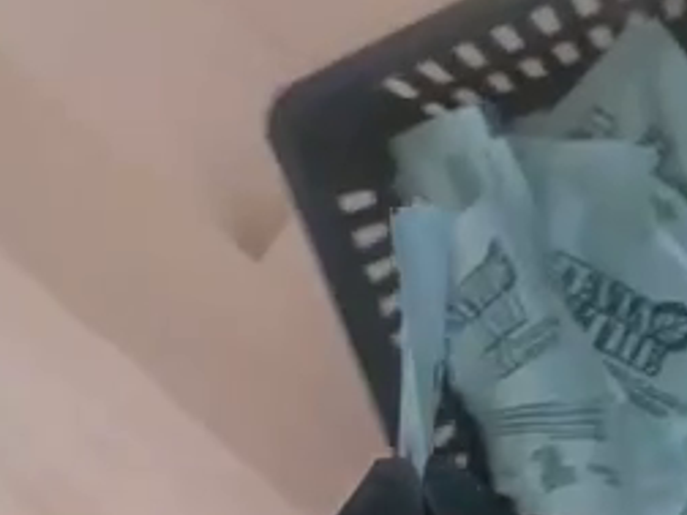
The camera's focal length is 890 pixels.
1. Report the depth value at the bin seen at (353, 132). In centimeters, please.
16.9 centimeters
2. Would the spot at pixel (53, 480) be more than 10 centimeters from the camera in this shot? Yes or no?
yes
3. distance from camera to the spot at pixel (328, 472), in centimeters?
22.8 centimeters
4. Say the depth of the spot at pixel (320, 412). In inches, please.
8.9 inches
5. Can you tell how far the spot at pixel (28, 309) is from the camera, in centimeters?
25.1 centimeters
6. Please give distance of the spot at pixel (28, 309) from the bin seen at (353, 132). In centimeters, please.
12.9 centimeters
